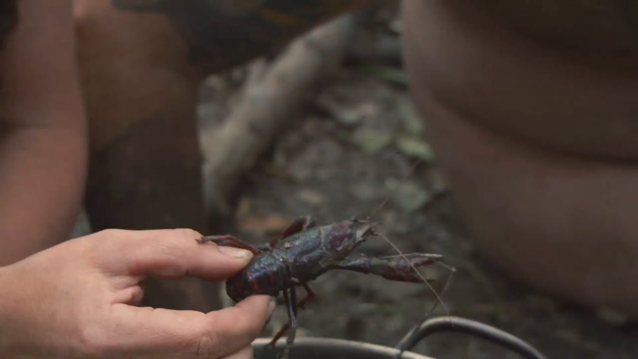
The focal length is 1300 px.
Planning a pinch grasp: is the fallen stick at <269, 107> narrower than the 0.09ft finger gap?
No.
